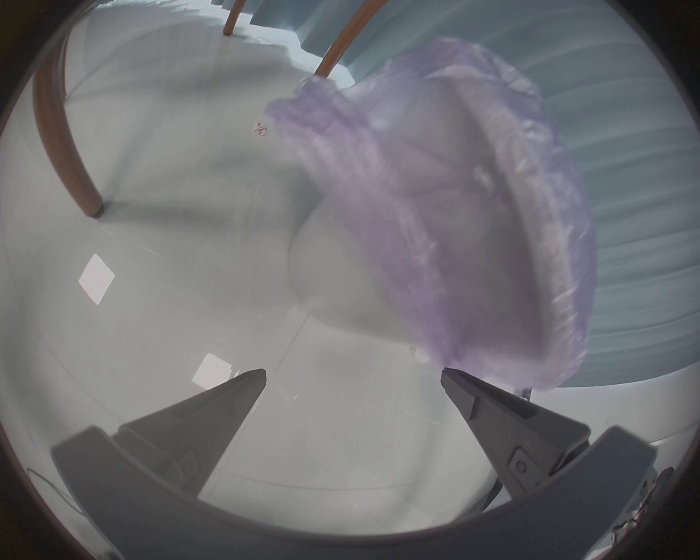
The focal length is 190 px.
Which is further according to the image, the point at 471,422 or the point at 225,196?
the point at 225,196

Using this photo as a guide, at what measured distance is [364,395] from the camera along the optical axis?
28.7 cm

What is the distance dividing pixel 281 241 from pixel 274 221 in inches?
1.21

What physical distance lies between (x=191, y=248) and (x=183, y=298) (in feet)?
0.191

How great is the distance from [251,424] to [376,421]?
0.690ft

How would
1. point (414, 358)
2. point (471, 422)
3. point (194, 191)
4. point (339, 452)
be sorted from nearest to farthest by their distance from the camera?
point (471, 422)
point (194, 191)
point (339, 452)
point (414, 358)

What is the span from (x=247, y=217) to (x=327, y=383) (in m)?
0.258

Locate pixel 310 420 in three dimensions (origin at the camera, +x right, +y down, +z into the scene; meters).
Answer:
(-0.057, 0.205, 0.232)

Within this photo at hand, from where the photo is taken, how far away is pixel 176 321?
0.168 meters

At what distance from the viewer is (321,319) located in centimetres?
27.5

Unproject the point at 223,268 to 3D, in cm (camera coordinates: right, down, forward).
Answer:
(-15.2, -1.3, 20.4)

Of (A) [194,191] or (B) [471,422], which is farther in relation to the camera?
(A) [194,191]

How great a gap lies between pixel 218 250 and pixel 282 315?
0.117 meters

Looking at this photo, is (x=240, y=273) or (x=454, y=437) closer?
(x=240, y=273)

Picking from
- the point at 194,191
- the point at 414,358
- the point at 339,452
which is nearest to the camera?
the point at 194,191

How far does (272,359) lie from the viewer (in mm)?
227

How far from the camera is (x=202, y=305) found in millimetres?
189

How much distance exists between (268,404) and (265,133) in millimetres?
403

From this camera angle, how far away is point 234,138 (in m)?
0.214

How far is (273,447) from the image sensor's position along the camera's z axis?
196 millimetres

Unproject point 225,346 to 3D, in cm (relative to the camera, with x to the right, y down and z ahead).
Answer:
(-15.1, 8.2, 19.9)

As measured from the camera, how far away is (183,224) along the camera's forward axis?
17.3 centimetres

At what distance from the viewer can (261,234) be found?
228mm
